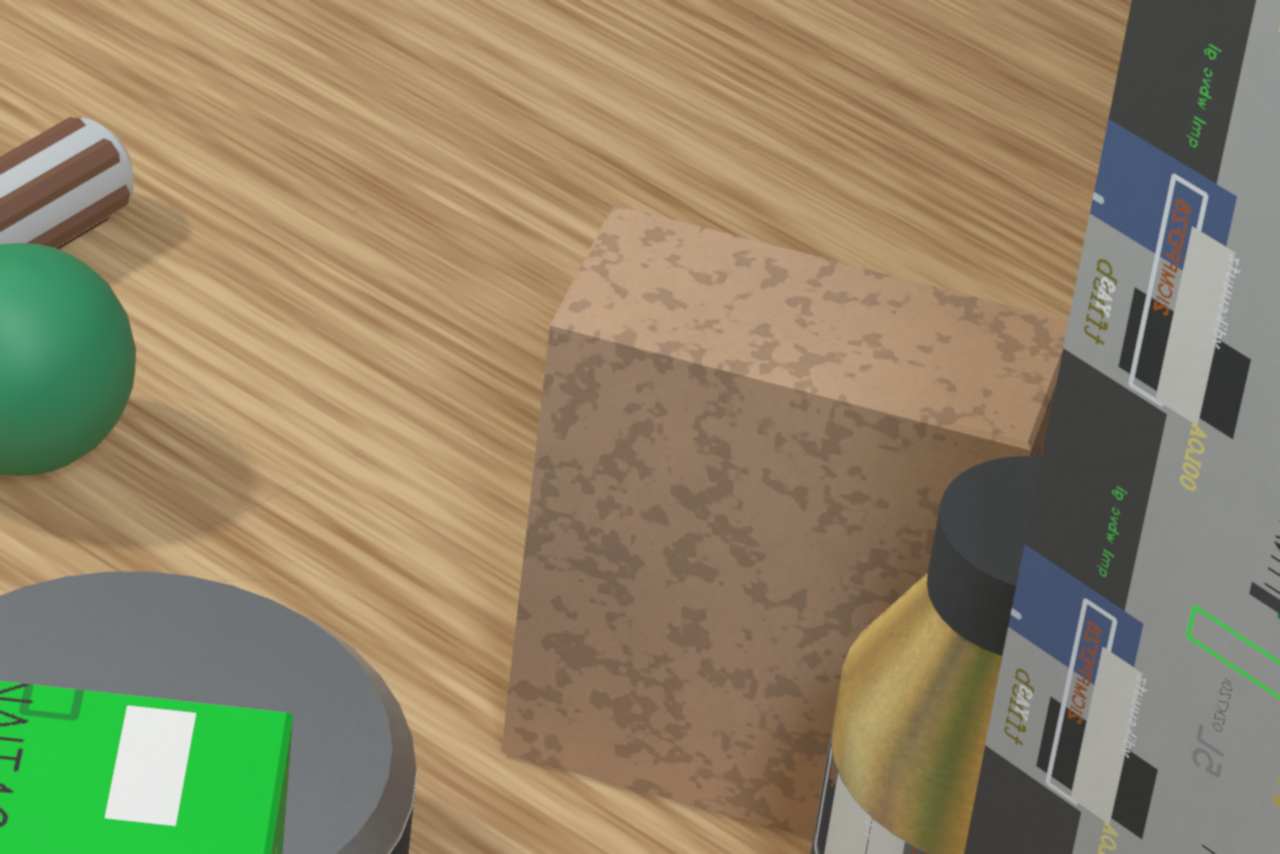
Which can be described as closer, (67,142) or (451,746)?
(451,746)

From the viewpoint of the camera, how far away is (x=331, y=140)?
3.064 ft

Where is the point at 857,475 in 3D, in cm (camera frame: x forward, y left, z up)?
(74.9, -3.3, -0.7)

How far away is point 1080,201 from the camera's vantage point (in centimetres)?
94.3

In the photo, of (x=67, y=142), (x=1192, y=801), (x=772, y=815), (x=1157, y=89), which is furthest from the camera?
(x=67, y=142)

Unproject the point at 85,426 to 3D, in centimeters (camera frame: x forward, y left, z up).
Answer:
(83.0, 9.4, 0.0)

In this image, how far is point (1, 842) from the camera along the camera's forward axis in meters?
0.55

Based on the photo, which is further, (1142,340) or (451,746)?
(451,746)

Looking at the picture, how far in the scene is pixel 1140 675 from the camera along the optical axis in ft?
2.05

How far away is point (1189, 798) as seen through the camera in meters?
0.63

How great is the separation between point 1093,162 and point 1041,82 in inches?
1.08

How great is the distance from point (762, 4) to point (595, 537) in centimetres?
24.0

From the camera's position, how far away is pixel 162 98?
0.94m

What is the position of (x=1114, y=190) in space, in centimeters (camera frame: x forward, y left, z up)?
(59.2, -5.7, 2.9)

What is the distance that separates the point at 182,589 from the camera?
775 mm

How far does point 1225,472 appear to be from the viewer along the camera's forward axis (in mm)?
598

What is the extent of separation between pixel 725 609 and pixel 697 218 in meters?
0.17

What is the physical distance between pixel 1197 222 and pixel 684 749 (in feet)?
0.75

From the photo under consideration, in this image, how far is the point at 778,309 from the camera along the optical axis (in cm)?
75.6

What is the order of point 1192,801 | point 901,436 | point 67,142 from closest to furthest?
point 1192,801
point 901,436
point 67,142

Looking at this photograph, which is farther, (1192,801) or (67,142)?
(67,142)

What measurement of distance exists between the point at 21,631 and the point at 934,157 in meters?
0.26

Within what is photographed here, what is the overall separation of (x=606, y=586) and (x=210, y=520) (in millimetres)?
96
